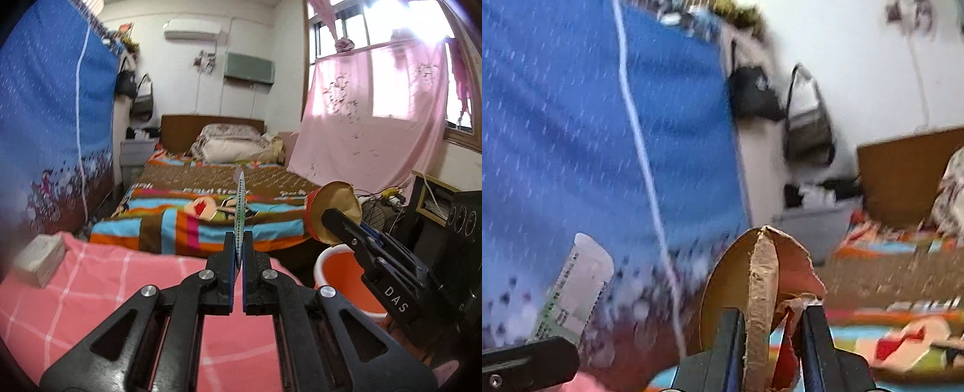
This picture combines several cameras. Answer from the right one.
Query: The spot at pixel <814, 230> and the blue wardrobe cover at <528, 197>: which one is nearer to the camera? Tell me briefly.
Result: The blue wardrobe cover at <528, 197> is closer.
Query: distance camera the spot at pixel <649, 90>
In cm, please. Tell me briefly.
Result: That's 147 cm.
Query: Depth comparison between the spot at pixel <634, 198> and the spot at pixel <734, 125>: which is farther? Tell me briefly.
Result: The spot at pixel <734, 125> is the more distant one.
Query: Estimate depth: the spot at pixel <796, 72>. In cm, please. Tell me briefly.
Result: 264 cm or so.
